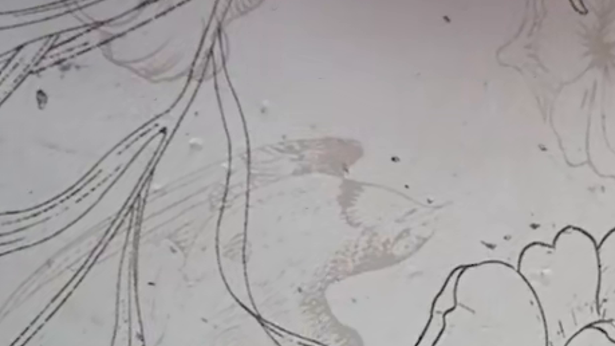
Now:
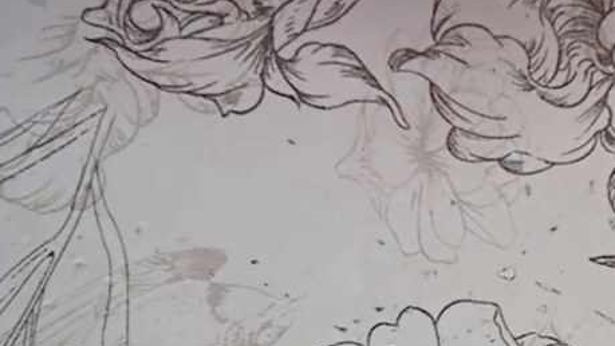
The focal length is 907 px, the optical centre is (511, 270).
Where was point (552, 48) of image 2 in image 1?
out of view
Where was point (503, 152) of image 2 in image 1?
out of view
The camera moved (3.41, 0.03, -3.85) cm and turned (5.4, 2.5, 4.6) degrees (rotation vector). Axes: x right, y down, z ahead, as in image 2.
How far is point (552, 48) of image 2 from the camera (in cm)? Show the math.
In image 1: out of view, so can't triangulate
Depth ≈ 26.8 cm
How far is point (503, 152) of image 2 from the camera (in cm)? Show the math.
In image 1: out of view, so can't triangulate
Depth ≈ 26.6 cm
